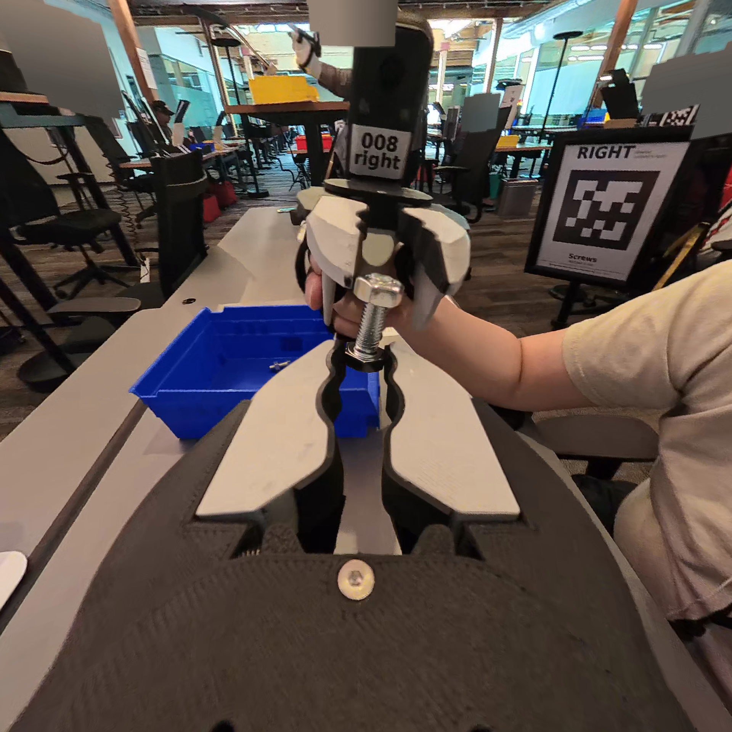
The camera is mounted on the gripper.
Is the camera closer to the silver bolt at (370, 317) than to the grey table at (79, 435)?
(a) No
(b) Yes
b

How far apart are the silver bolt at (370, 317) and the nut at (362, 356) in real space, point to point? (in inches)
0.7 inches

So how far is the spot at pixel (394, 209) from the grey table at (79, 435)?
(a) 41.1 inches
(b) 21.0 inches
b

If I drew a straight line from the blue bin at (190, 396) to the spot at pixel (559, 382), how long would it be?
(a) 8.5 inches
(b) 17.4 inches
b

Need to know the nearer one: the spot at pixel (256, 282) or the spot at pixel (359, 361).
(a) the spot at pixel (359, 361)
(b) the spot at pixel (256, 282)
a

